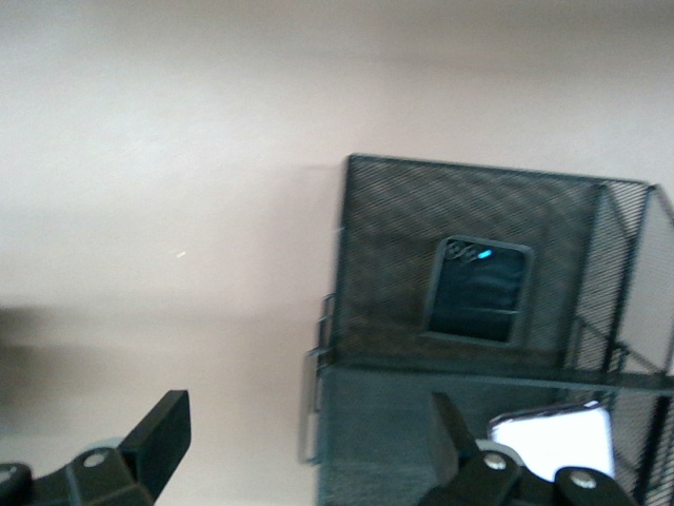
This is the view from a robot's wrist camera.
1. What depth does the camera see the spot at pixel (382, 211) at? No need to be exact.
about 39 centimetres
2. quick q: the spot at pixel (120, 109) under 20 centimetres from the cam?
no
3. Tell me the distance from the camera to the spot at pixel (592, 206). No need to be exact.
about 39 centimetres
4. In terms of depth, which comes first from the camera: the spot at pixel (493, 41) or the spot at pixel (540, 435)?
the spot at pixel (540, 435)
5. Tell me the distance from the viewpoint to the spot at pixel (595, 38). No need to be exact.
about 36 centimetres
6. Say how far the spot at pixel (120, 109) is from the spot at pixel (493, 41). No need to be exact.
about 35 centimetres
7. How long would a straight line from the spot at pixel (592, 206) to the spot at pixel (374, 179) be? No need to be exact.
about 21 centimetres
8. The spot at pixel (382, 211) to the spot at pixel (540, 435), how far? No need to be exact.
about 22 centimetres
